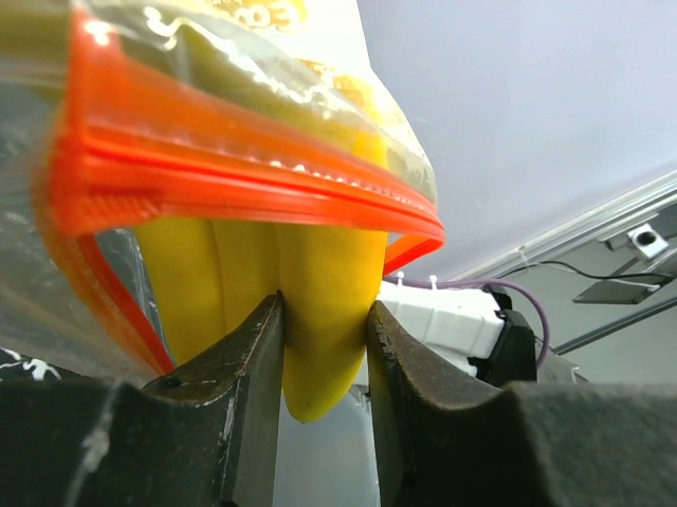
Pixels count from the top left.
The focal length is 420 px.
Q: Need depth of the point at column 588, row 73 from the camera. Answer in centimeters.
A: 59.7 cm
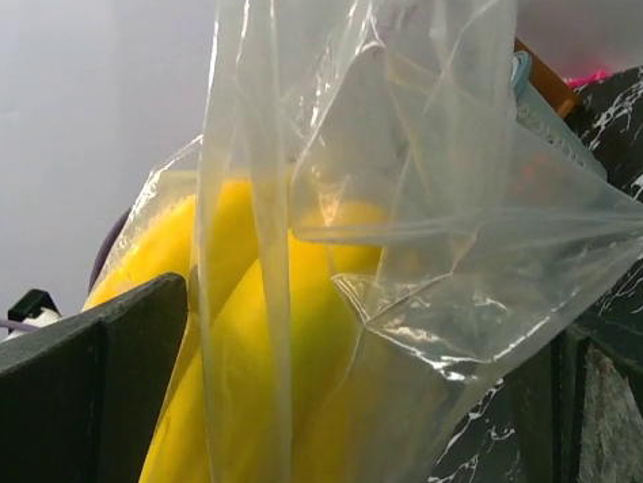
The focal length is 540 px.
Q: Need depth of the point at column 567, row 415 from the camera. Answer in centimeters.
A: 9.4 cm
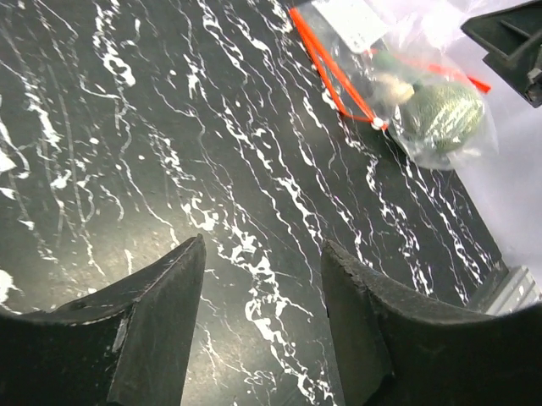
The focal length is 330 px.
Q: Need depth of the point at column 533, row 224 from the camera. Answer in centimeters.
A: 62.9 cm
